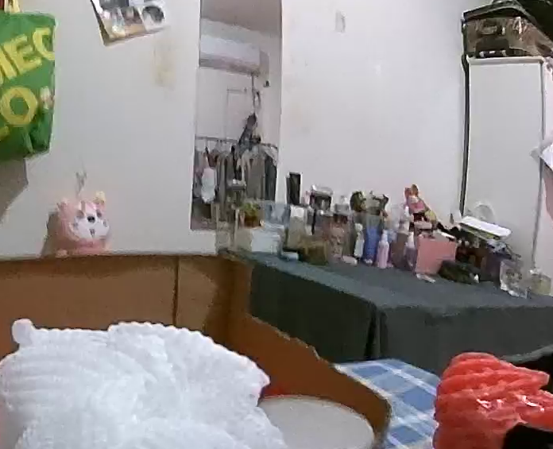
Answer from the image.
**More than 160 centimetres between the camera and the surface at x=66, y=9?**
No

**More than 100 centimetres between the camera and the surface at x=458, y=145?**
Yes

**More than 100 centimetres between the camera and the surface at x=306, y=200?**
Yes

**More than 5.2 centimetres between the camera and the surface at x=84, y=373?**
Yes

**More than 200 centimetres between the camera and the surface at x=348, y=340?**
No

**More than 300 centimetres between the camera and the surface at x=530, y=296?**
No

